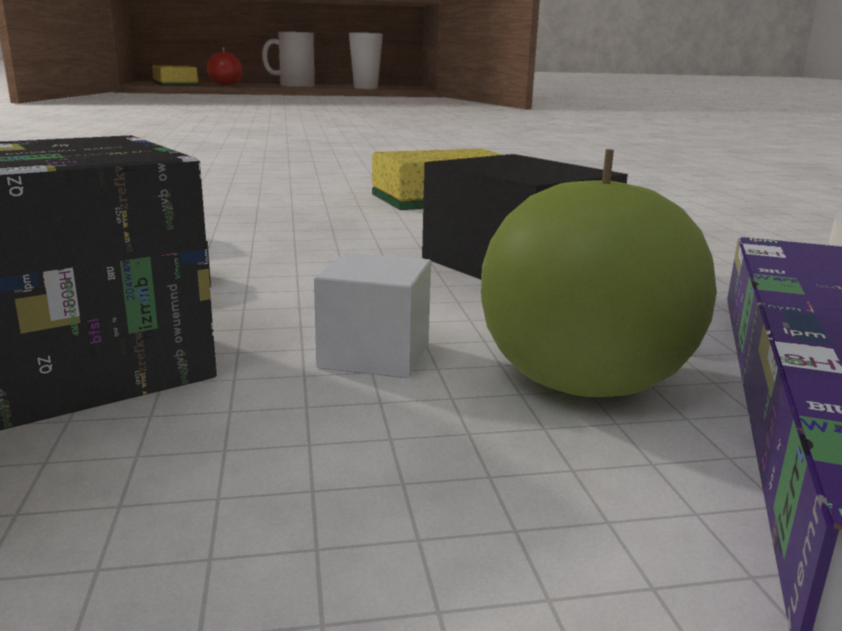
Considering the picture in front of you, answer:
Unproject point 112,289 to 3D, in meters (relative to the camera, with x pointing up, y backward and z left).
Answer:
(0.008, -0.215, 0.090)

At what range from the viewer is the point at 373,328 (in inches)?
9.57

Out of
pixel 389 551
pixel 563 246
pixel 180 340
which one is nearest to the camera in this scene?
pixel 389 551

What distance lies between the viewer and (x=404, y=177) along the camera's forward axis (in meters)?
0.490

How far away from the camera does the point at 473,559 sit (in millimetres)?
161

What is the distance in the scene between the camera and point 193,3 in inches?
63.56

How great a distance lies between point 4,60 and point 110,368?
1162mm

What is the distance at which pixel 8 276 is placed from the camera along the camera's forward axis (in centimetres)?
19.7

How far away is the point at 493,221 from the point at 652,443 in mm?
155

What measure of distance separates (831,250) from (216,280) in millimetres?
270

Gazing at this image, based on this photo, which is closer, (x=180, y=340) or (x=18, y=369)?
(x=18, y=369)

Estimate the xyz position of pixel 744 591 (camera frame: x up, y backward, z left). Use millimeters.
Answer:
(-58, -154, -68)

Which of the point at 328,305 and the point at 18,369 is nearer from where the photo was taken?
the point at 18,369

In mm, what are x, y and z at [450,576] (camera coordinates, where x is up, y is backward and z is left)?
(-55, -156, -6)

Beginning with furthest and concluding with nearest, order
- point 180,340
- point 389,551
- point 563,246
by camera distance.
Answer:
point 180,340, point 563,246, point 389,551

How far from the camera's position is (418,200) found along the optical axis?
0.501m

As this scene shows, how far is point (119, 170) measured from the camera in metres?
0.206

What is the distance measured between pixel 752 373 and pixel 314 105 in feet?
3.892

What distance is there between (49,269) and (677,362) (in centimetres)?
18.0

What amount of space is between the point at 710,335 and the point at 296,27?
1.579 m

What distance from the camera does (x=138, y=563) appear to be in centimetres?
15.7

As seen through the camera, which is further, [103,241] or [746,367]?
[746,367]

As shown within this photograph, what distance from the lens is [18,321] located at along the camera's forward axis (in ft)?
0.662
